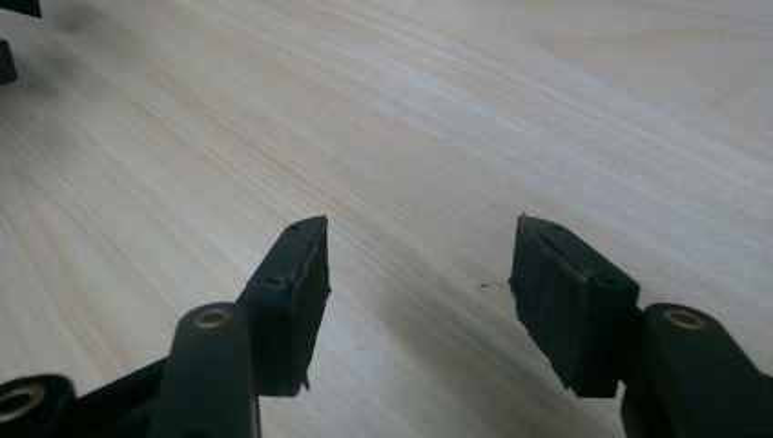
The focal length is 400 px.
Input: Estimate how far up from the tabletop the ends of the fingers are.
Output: 0.022 m
